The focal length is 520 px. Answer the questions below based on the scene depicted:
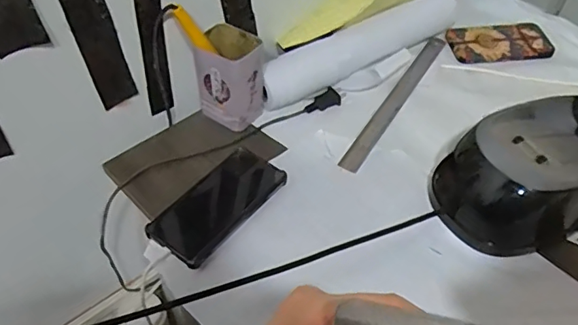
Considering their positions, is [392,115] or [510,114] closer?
[510,114]

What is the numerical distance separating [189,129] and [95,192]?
15.0 centimetres

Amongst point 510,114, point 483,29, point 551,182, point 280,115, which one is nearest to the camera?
point 551,182

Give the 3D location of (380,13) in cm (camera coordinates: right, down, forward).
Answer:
(13.4, -21.6, 76.7)

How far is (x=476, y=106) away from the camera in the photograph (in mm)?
751

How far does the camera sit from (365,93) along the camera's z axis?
0.762 metres

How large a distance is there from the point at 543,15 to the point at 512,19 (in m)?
0.051

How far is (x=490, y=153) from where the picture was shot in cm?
57.8

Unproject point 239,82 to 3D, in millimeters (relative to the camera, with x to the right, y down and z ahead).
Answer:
(-60, -98, 651)

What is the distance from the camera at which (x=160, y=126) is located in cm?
71.4

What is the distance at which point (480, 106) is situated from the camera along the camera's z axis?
75.1 centimetres

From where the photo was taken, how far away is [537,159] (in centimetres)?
57.6

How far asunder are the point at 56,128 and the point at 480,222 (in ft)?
1.632

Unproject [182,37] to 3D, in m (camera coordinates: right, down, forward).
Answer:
(-0.131, -0.153, 0.654)

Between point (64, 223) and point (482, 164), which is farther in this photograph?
point (64, 223)

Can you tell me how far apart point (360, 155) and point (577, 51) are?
426 mm

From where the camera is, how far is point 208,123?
73.8cm

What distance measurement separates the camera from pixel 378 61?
77.1 cm

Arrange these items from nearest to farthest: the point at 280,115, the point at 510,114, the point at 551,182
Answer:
the point at 551,182 < the point at 510,114 < the point at 280,115

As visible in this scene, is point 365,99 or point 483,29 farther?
point 483,29

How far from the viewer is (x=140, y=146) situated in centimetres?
69.9

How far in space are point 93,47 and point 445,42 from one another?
53.7 cm

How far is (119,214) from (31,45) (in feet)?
0.975
